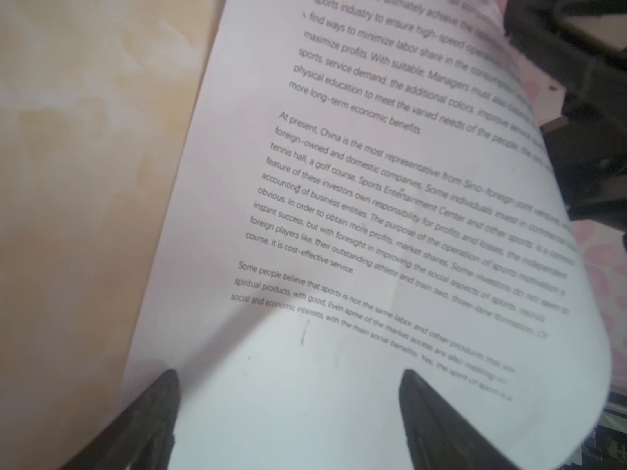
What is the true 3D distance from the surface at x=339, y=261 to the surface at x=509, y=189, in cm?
It's about 9.1 centimetres.
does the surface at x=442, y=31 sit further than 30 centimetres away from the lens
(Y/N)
N
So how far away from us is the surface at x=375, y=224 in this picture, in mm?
The depth is 124 millimetres.
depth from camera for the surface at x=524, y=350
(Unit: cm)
14.3 centimetres from the camera.
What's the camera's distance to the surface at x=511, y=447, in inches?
Its depth is about 5.7 inches.
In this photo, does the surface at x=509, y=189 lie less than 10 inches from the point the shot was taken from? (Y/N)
Y
